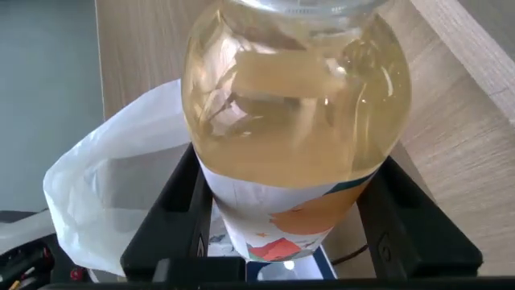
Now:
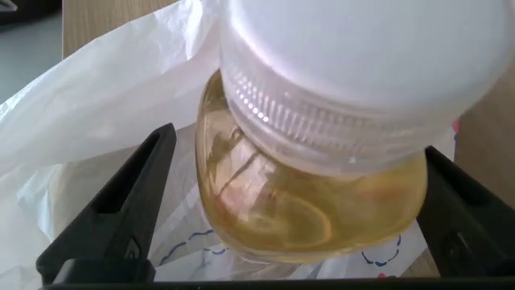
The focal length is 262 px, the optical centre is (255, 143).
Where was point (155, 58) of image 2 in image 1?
[174, 106]
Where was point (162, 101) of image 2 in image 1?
[173, 129]
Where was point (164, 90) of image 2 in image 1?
[175, 123]
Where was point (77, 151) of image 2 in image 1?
[121, 152]
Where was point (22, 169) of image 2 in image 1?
[91, 160]
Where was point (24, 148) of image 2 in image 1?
[97, 150]
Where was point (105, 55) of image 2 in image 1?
[147, 102]
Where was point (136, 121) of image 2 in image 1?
[156, 138]
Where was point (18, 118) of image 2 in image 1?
[100, 134]
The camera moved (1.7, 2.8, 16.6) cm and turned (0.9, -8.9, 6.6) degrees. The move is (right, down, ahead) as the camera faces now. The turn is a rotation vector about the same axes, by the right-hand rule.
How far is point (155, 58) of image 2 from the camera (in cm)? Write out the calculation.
In image 1: (174, 106)
Lens distortion: small
Corrected for the turn = (174, 106) rotated by (-0.9, 8.9, -6.6) degrees = (214, 118)
Parallax in y = 118 − 58 = 60 px
Pixels from centre = 118 − 143 = -25 px
Depth = (focal length × move down − pixels from centre × move ahead) ÷ parallax = (262 × 2.8 − (-25) × 16.6) ÷ 60 = (733.6 − (-415)) ÷ 60 = 1148.6 ÷ 60 = 19.1 cm
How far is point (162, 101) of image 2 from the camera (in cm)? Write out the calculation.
In image 1: (173, 129)
Lens distortion: small
Corrected for the turn = (173, 129) rotated by (-0.9, 8.9, -6.6) degrees = (215, 140)
Parallax in x = 215 − 162 = 53 px
Pixels from centre = 215 − 255 = -40 px
Depth = (focal length × move right − pixels from centre × move ahead) ÷ parallax = (262 × 1.7 − (-40) × 16.6) ÷ 53 = (445.4 − (-664)) ÷ 53 = 1109.4 ÷ 53 = 20.9 cm
